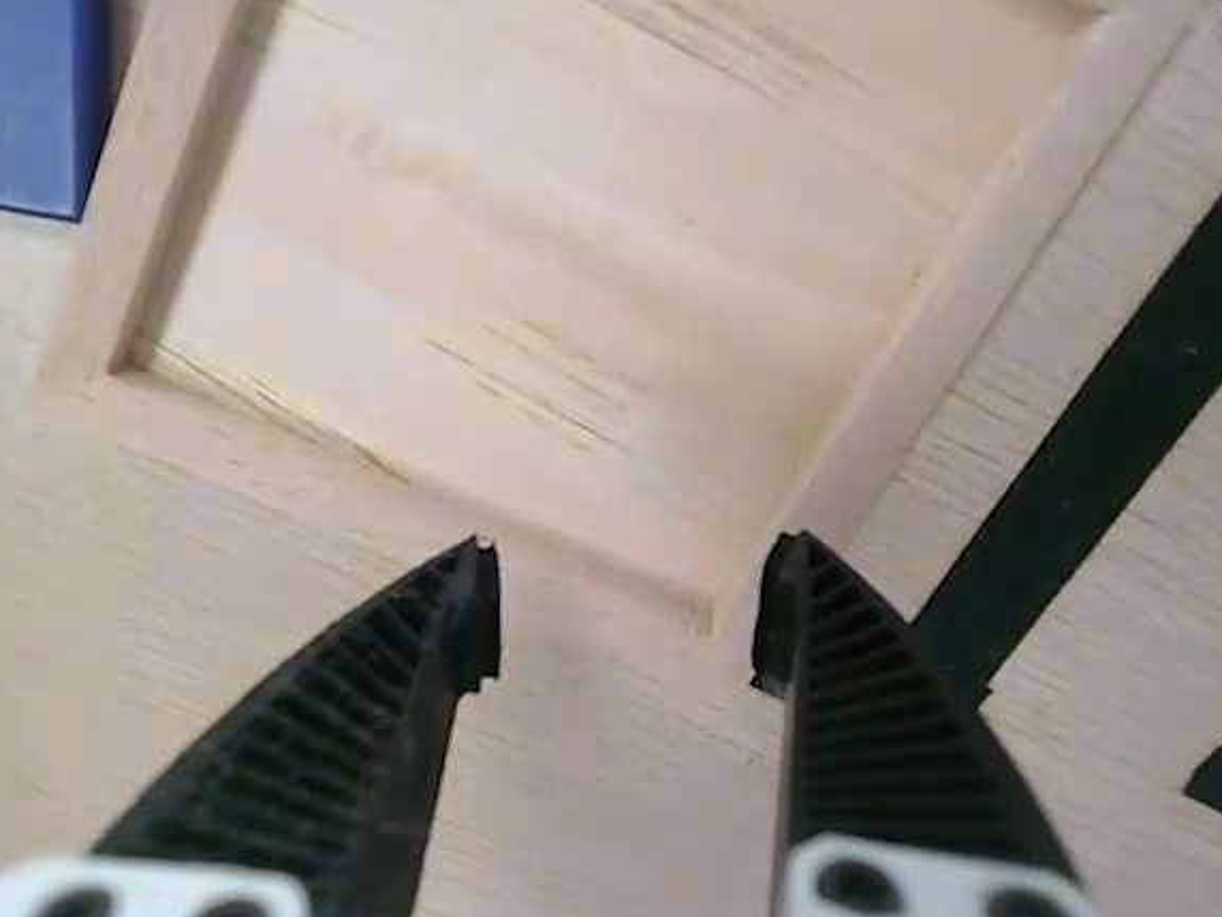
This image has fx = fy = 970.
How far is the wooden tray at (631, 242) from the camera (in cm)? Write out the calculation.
True size ~ 13.6 cm
Edge pixels: (77, 281), (1013, 281)
Size in pixels = 1013 - 77 = 936 px
Depth = focal length * true size / size in pixels = 970 * 13.6 / 936 = 14.1 cm
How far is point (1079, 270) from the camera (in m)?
0.144
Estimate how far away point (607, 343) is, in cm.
14.8
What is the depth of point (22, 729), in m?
0.179
